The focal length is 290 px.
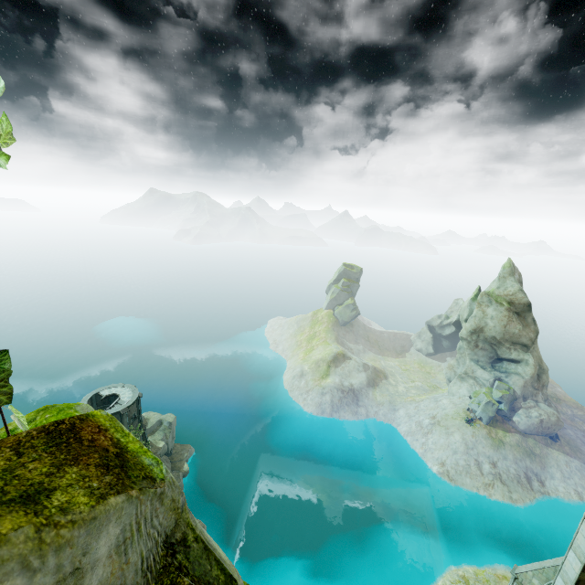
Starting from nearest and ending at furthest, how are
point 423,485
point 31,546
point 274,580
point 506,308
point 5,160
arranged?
point 31,546, point 5,160, point 274,580, point 423,485, point 506,308

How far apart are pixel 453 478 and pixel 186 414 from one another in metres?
57.4

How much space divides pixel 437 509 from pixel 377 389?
24.1m

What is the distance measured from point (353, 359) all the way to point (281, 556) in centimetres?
4050

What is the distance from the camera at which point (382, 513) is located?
46750 millimetres

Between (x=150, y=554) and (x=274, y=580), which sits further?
(x=274, y=580)

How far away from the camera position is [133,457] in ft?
3.90

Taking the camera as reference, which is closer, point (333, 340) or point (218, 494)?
point (218, 494)

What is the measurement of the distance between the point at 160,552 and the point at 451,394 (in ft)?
232

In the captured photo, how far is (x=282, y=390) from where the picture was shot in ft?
229

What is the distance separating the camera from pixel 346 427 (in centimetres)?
5925

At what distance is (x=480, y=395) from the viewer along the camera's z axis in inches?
2131

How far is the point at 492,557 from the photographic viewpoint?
38.1 m

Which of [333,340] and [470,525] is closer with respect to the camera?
[470,525]

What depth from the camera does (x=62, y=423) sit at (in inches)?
45.4

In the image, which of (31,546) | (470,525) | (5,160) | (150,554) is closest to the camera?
(31,546)

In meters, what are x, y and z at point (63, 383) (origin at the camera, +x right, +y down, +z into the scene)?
(-62.18, 24.70, 79.44)

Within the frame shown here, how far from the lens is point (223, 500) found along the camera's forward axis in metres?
48.4

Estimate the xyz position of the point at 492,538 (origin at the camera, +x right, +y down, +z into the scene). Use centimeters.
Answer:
(2913, 3592, 4266)

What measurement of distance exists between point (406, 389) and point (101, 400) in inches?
2361

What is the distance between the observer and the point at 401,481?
50.2m

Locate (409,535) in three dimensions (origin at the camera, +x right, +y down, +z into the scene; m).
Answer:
(16.16, 33.65, 40.56)

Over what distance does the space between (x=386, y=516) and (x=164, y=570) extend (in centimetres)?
5863
